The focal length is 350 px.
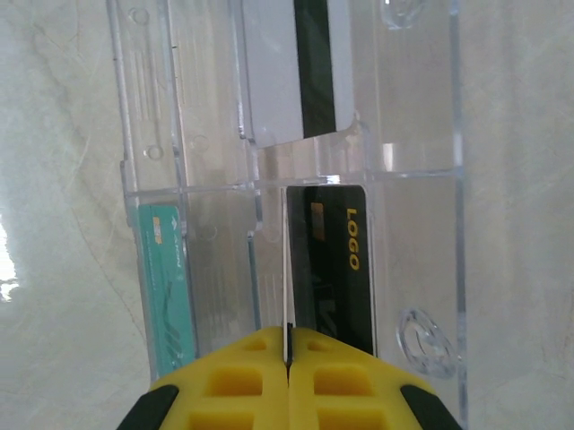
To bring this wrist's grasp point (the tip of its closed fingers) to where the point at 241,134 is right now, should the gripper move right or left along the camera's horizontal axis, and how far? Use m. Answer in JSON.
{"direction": "left", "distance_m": 0.021}

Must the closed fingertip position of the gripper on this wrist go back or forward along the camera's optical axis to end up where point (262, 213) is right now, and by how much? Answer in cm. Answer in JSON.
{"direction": "forward", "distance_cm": 8.0}

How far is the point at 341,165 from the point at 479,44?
0.315ft

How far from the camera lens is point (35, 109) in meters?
0.16

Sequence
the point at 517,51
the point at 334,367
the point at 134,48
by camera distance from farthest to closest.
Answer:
the point at 517,51 > the point at 134,48 > the point at 334,367

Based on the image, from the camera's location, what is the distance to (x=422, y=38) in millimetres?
177

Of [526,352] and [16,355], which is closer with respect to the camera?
[16,355]

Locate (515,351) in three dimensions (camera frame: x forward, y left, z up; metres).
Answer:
(0.200, -0.133, -0.078)

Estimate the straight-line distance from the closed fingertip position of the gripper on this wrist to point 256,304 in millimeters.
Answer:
86

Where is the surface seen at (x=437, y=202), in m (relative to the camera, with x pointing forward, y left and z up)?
(0.186, -0.082, 0.008)

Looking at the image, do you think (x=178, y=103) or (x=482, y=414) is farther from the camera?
(x=482, y=414)

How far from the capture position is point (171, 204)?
16.7 centimetres

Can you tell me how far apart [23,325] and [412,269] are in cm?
19.5

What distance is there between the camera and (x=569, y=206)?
0.20 m

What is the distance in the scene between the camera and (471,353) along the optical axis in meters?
0.20

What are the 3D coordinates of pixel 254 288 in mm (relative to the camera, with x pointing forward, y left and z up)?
(176, 14, -36)

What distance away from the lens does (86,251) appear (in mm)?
166

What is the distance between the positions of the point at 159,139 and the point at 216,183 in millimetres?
33

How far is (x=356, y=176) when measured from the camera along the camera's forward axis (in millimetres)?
179

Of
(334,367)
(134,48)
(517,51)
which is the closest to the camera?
(334,367)

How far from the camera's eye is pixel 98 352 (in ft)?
0.56

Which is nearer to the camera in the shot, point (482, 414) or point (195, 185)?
point (195, 185)

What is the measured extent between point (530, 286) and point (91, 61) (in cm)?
25.5

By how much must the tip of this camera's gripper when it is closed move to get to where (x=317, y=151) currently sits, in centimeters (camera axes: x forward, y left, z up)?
(8.2, -1.6, 6.7)

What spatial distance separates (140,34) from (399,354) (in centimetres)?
20.7

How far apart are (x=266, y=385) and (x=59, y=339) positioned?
0.494 ft

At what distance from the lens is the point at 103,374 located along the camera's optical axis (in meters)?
0.17
